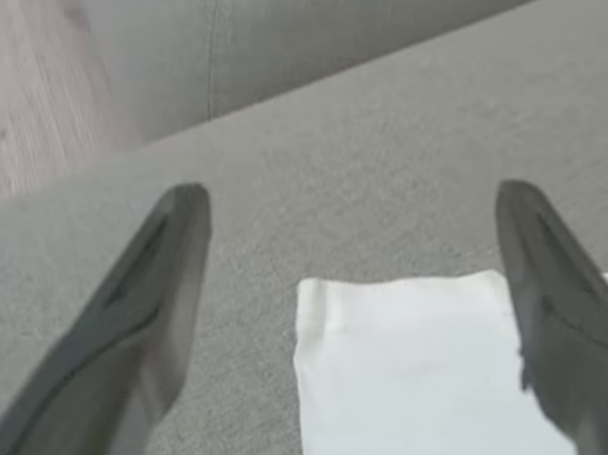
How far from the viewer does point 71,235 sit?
0.27 m

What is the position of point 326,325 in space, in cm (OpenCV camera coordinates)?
(0.7, 3.0, 23.1)

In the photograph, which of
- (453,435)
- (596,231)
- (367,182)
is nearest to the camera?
(453,435)

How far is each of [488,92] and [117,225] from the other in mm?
158

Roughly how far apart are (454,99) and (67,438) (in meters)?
0.25

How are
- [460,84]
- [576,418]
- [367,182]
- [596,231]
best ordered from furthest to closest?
[460,84] > [367,182] > [596,231] > [576,418]

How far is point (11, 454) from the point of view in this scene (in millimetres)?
69

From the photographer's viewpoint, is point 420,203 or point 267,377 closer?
point 267,377

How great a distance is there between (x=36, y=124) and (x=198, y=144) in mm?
536

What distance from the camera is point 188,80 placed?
0.43 metres

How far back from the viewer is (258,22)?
0.40 m

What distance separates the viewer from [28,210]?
28.5cm

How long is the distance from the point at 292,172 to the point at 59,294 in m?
0.09

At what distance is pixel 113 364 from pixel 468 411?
152 millimetres

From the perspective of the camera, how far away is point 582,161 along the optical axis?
261mm

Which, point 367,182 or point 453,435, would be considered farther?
point 367,182

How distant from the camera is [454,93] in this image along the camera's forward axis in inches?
11.77

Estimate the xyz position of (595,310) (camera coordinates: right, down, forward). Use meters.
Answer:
(0.032, 0.009, 0.078)

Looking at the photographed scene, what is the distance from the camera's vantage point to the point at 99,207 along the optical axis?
0.28 metres

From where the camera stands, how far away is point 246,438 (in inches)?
8.43

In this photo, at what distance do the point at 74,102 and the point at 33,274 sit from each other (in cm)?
57.3

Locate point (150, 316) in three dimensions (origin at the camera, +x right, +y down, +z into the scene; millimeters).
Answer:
(-17, 10, 82)
